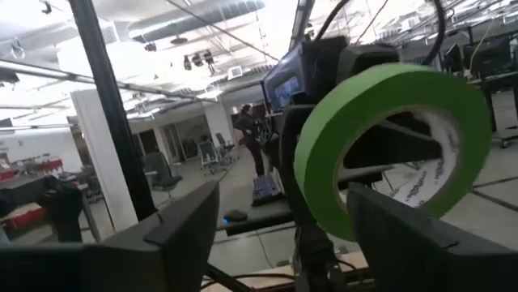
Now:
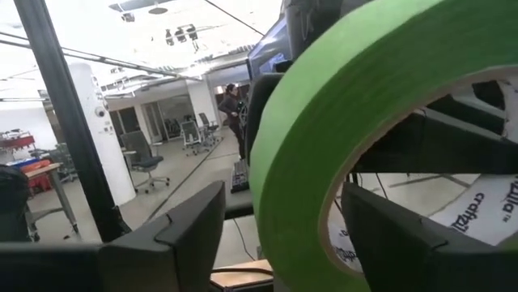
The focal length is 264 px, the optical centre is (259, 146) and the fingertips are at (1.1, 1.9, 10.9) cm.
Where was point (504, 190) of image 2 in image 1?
[435, 167]
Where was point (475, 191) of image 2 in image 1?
[422, 171]
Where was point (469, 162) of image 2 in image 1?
[412, 153]
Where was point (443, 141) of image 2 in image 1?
[397, 145]
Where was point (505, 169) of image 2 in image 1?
[433, 154]
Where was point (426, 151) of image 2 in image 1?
[389, 151]
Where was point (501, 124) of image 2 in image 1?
[429, 130]
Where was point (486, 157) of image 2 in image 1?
[421, 150]
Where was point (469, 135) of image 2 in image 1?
[411, 138]
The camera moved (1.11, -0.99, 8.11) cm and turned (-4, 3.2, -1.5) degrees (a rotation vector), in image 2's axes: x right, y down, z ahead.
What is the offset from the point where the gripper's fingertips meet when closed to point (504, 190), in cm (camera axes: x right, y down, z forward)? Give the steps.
Same point in image 1: (435, 167)
Lens distortion: small
Without the rotation = (435, 167) rotated by (4, -3.2, 1.5) degrees = (414, 152)
Disparity in x = 414 - 504 = -90 px
Pixels from centre = 414 - 259 = 155 px
Depth = (focal length * move right - pixels from centre * move ahead) / disparity = (264 * 1.11 - 155 * 8.11) / (-90) = (293.04 - 1257.05) / (-90) = -964.01 / (-90) = 10.7 cm
Right of the camera: about 10.1 cm
Down from the camera: about 1.8 cm
From the fingertips = (right, down, depth) - fingertips = (10.1, 1.8, 10.7) - (1.1, 1.9, 10.9) = (9.0, -0.1, -0.2) cm
Is that point where the fingertips would close? no
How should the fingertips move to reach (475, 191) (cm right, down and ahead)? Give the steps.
Same point in image 1: (422, 171)
Lens distortion: small
Without the rotation = (422, 171) rotated by (4, -3.2, 1.5) degrees = (401, 156)
Disparity in x = 401 - 475 = -74 px
Pixels from centre = 401 - 259 = 142 px
Depth = (focal length * move right - pixels from centre * move ahead) / disparity = (264 * 1.11 - 142 * 8.11) / (-74) = (293.04 - 1151.62) / (-74) = -858.58 / (-74) = 11.6 cm
Right of the camera = (x - centre x) * depth / focal length = (475 - 259) * 11.6 / 264 = 9.5 cm
Down from the camera = (y - centre y) * depth / focal length = (191 - 146) * 11.6 / 264 = 2.0 cm
From the fingertips = (right, down, depth) - fingertips = (9.5, 2.0, 11.6) - (1.1, 1.9, 10.9) = (8.4, 0.1, 0.7) cm
Is that point where the fingertips would close? no
